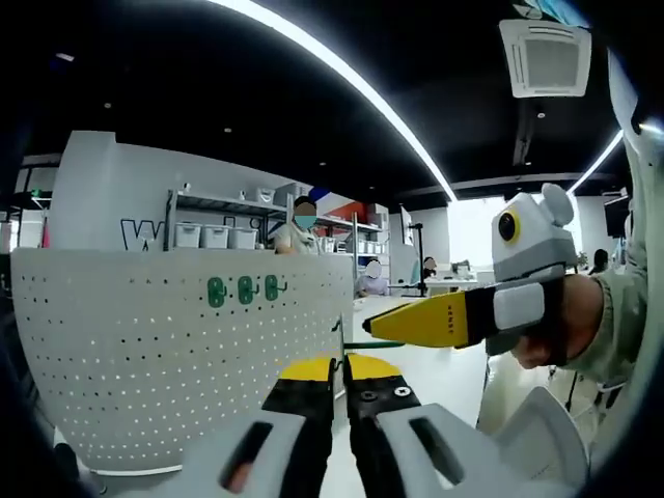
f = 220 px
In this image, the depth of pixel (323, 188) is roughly 14.2 feet.
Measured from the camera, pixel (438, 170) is 11.0 feet away.
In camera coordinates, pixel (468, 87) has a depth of 5.3 feet.
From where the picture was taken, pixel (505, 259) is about 0.5 feet away.
